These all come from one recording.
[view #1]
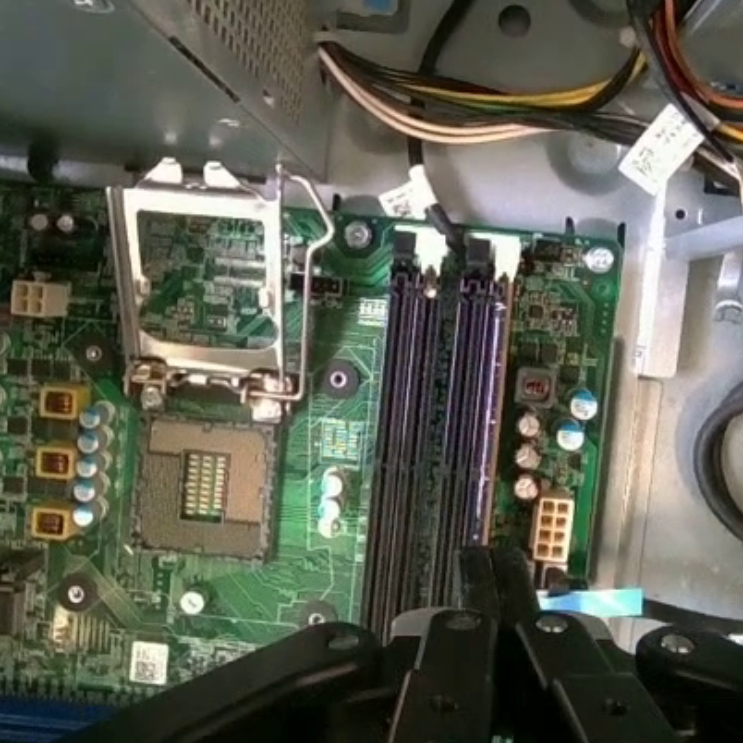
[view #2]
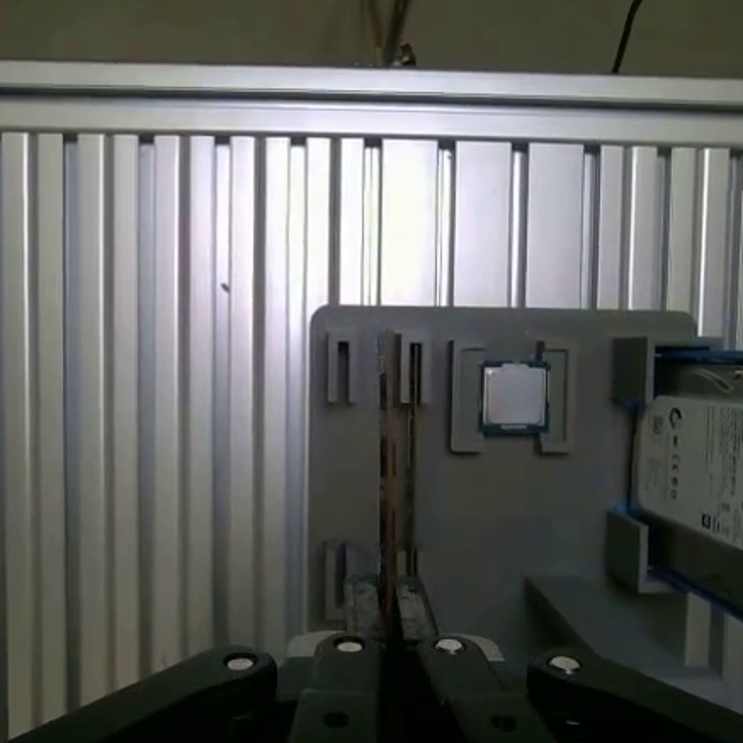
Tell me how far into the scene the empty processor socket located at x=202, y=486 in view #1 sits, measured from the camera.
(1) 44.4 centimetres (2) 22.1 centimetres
(2)

